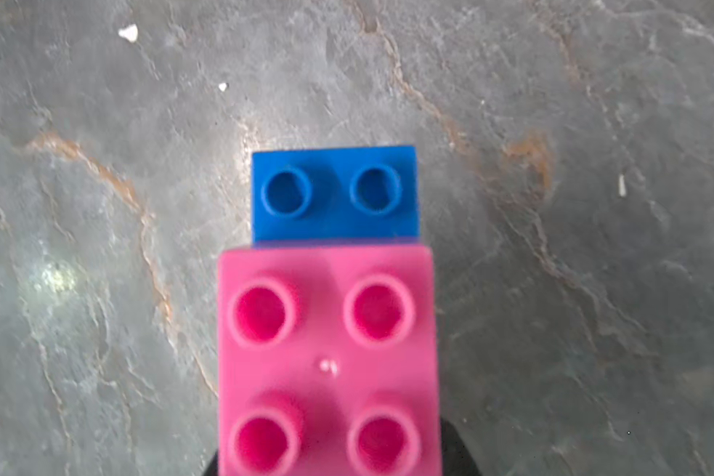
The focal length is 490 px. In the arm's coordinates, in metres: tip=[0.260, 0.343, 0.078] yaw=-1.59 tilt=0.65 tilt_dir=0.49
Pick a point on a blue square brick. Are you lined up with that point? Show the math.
Blue square brick: pixel (322, 192)
Going straight down, the gripper lands at: (344, 448)
Offset right in the picture ≈ -0.001 m
Offset up in the picture ≈ 0.045 m
Picture right, in the arm's axes = (cos(yaw), sin(yaw)) = (cos(-1.59), sin(-1.59)) = (-0.019, -1.000)
Picture up, in the arm's axes = (-sin(yaw), cos(yaw)) = (1.000, -0.019)
Move = offset right · picture right + offset up · picture up = -0.001 · (-0.019, -1.000) + 0.045 · (1.000, -0.019) = (0.045, 0.000) m
Target = tip + move = (0.260, 0.343) + (0.045, 0.000) = (0.305, 0.343) m
Distance to move = √(0.045² + 0.000²) = 0.045 m
Lined up (within 0.02 m)? 0.045 ≥ 0.02, so no
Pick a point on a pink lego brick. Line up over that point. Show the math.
Pink lego brick: pixel (327, 313)
Going straight down, the gripper lands at: (344, 448)
Offset right in the picture ≈ 0.006 m (as if seen from straight overhead; perspective puts the point's pixel left of the landing spot)
Offset up in the picture ≈ 0.028 m
Picture right, in the arm's axes = (cos(yaw), sin(yaw)) = (cos(-1.59), sin(-1.59)) = (-0.019, -1.000)
Picture up, in the arm's axes = (-sin(yaw), cos(yaw)) = (1.000, -0.019)
Move = offset right · picture right + offset up · picture up = 0.006 · (-0.019, -1.000) + 0.028 · (1.000, -0.019) = (0.028, -0.007) m
Target = tip + move = (0.260, 0.343) + (0.028, -0.007) = (0.288, 0.336) m
Distance to move = √(0.028² + (-0.007)²) = 0.029 m
Lined up to begin with (within 0.02 m)? 0.029 ≥ 0.02, so no
